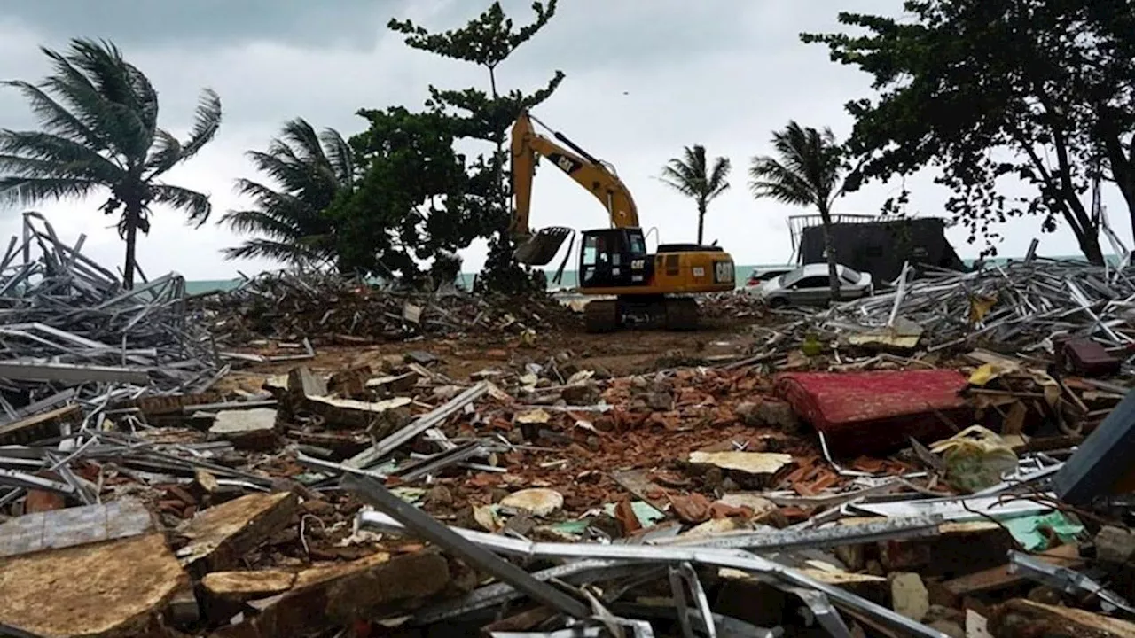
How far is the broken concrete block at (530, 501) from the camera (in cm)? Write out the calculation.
Edge pixels: (498, 503), (564, 502)
Real span ≈ 37.0 cm
Span in the image = √((564 − 498)² + (503 − 502)²) = 66 px
Focal length ≈ 840 px
Distance = focal length × real span / span in the image = 840 × 37.0 / 66 = 470.9 cm
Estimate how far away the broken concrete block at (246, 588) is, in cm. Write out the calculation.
Edge pixels: (201, 615), (295, 569)
Real span ≈ 38.1 cm
Span in the image = √((295 − 201)² + (615 − 569)²) = 105 px
Distance = focal length × real span / span in the image = 840 × 38.1 / 105 = 304.8 cm
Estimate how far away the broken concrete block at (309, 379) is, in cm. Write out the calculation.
Edge pixels: (286, 383), (326, 383)
Real span ≈ 33.8 cm
Span in the image = 326 − 286 = 40 px
Distance = focal length × real span / span in the image = 840 × 33.8 / 40 = 709.8 cm
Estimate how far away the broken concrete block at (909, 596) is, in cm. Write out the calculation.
Edge pixels: (910, 572), (910, 618)
Real span ≈ 16.9 cm
Span in the image = 618 − 572 = 46 px
Distance = focal length × real span / span in the image = 840 × 16.9 / 46 = 308.6 cm
